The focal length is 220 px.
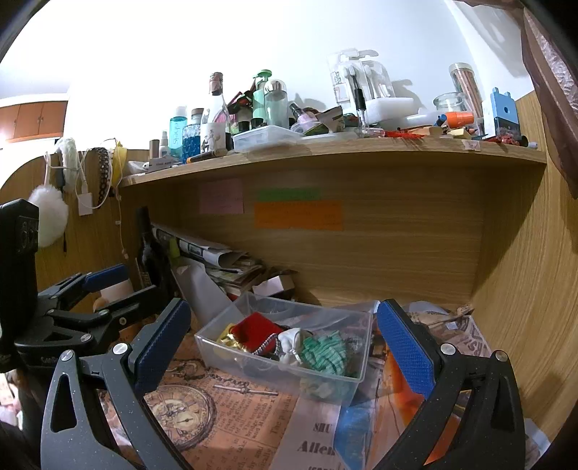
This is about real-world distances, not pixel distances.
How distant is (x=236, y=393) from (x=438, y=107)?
54.3cm

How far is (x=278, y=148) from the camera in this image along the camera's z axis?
0.241 meters

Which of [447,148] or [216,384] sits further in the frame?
[216,384]

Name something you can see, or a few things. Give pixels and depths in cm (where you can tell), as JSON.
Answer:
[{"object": "white pouch", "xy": [292, 343], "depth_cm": 28.3}, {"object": "red velvet pouch", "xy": [254, 329], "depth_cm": 35.3}, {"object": "wooden side wall", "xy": [523, 289]}, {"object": "green striped cloth", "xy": [323, 355], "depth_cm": 27.7}, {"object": "clear plastic bin", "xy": [253, 372]}]

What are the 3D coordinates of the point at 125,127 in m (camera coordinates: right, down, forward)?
(-0.666, -0.468, 0.667)

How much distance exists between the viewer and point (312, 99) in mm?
418

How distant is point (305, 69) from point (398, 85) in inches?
8.39

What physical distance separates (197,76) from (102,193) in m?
0.454

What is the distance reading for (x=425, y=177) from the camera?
355 mm

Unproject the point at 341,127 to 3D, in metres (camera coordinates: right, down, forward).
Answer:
(0.064, -0.123, 0.219)

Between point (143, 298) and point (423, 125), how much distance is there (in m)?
0.324

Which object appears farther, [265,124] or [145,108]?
[145,108]

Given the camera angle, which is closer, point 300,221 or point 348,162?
point 348,162

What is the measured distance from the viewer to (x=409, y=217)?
0.388 m

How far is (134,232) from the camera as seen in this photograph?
0.461 meters

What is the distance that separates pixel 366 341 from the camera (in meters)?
0.288

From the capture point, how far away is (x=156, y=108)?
59.7 cm

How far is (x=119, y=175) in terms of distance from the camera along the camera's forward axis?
370mm
